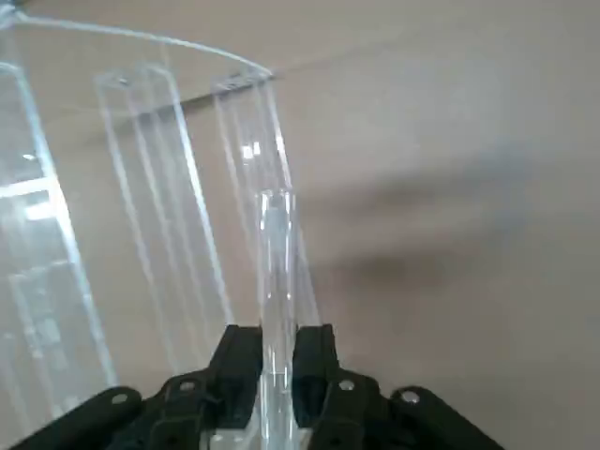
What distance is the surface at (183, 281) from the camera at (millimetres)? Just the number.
409

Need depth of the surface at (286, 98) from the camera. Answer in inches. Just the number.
13.5

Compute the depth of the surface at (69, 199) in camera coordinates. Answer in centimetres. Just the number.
42.7

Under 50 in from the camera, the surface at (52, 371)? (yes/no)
Yes

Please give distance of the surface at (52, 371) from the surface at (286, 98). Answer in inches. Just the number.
18.9

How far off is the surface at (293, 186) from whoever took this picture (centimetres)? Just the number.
35.7

